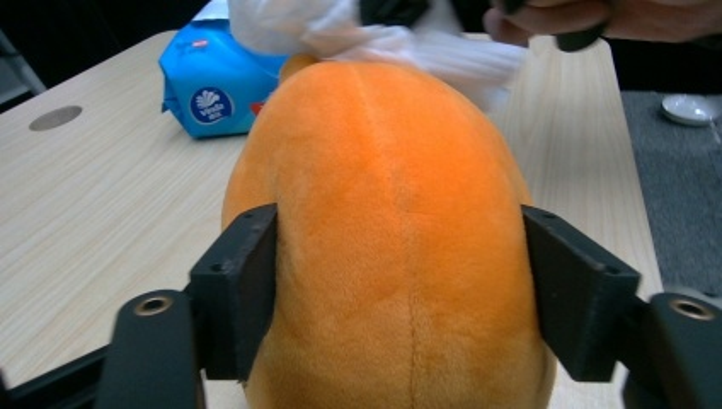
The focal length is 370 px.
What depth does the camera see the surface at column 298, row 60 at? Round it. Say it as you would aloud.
fourteen centimetres
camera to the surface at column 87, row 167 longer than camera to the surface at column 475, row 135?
yes
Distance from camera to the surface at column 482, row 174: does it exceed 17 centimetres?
no
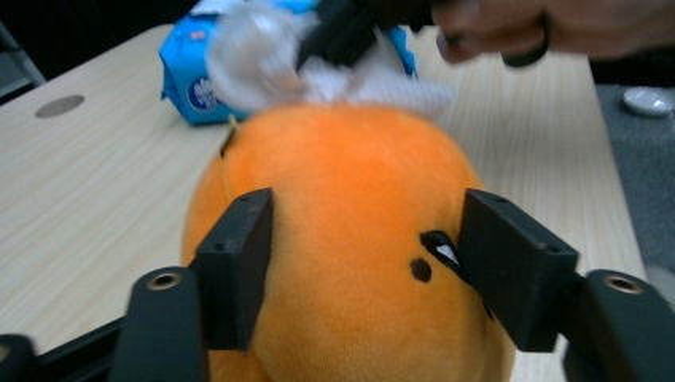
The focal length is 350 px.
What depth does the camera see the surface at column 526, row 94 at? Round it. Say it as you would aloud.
twenty-nine centimetres
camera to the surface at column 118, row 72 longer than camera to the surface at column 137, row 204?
yes
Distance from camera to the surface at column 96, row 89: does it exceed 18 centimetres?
yes
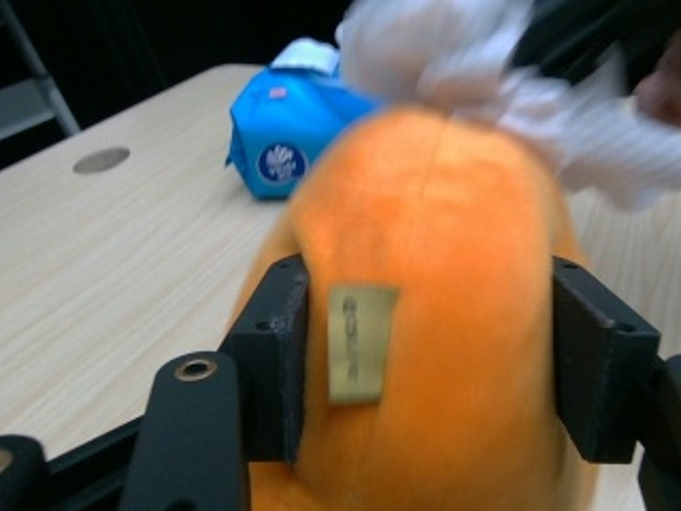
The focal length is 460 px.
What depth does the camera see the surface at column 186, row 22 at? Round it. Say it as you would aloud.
one hundred thirty-five centimetres
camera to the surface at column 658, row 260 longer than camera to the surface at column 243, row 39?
no
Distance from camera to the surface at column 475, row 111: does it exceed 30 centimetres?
no
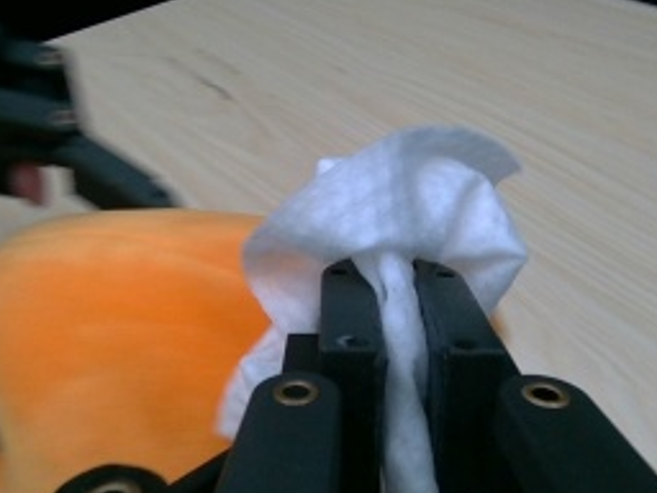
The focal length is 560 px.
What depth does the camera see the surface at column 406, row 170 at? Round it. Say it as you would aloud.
eleven centimetres
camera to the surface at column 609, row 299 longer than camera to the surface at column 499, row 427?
yes
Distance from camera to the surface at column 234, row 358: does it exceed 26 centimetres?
no
